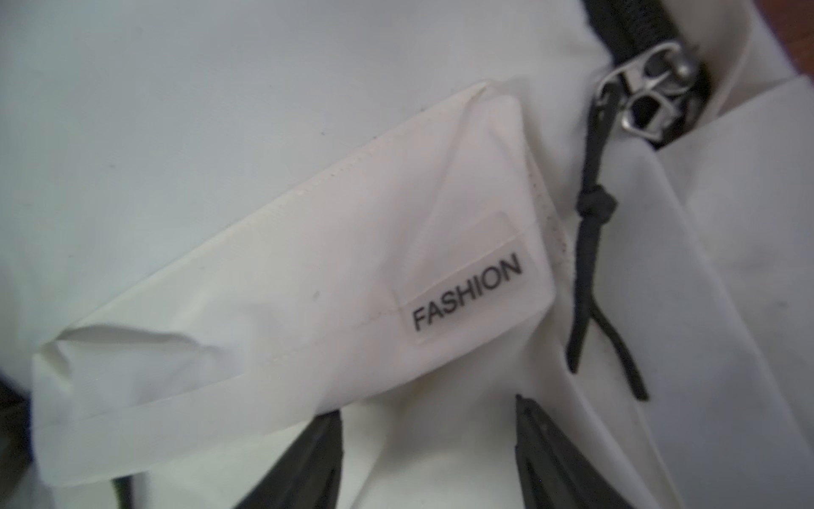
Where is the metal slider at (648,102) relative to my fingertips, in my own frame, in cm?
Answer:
7.2 centimetres right, 8.7 centimetres up, 3.5 centimetres forward.
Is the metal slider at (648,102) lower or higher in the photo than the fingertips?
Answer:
Higher.
